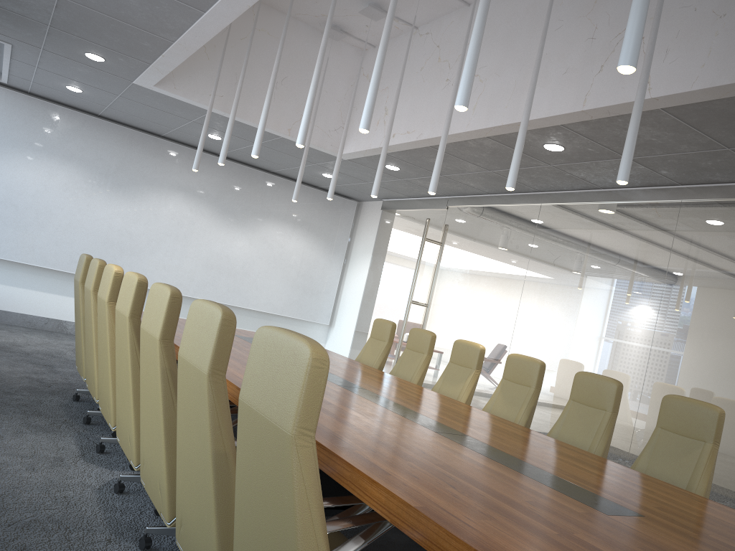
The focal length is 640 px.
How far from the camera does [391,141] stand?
7.77m

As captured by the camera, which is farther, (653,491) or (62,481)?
(62,481)

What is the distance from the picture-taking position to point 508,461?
3353 millimetres

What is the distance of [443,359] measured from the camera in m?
9.44

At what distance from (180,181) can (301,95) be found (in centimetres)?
328

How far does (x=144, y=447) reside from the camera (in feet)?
11.4

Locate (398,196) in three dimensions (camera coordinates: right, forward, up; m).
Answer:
(0.55, 11.21, 1.38)

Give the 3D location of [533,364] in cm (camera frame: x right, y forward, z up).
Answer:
(147, 562, -78)

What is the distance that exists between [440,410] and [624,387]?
10.1 ft

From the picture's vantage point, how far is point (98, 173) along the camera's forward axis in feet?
33.1

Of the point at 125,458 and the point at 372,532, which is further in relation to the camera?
the point at 125,458

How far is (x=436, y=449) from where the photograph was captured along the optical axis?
3240mm

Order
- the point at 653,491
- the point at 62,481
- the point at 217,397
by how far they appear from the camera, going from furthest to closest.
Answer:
the point at 62,481
the point at 653,491
the point at 217,397

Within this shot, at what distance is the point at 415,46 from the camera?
777 centimetres

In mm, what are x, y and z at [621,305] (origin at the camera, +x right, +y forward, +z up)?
(2819, 7072, -339)

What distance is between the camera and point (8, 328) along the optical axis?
9439 millimetres

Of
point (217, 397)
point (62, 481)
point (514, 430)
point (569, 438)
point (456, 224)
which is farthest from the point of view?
point (456, 224)

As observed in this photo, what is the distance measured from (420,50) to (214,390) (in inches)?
246

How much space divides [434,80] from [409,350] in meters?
3.08

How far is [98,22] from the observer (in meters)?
5.84

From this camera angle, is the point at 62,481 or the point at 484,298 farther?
the point at 484,298

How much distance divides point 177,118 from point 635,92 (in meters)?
6.35

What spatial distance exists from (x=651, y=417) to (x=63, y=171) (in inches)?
348
